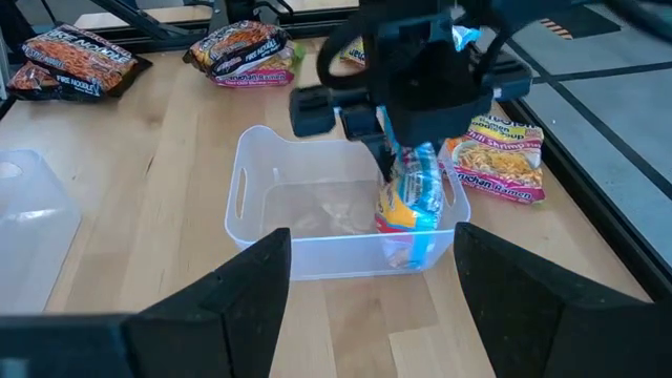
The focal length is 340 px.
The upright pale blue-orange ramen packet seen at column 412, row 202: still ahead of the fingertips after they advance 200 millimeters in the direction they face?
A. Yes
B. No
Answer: B
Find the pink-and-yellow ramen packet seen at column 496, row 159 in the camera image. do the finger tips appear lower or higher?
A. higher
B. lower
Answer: B
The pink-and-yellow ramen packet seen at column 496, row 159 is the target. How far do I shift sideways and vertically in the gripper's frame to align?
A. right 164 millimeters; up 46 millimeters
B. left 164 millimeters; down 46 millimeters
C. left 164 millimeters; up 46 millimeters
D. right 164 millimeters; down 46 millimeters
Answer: D
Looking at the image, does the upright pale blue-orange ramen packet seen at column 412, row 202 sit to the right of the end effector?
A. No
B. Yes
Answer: B
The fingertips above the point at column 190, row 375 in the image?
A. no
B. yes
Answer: B
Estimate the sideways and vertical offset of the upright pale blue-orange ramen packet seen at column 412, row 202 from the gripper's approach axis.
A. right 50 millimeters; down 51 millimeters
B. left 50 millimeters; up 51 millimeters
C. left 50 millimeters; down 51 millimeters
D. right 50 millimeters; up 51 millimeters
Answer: A
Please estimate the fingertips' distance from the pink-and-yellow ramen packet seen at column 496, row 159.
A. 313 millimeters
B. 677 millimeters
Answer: A
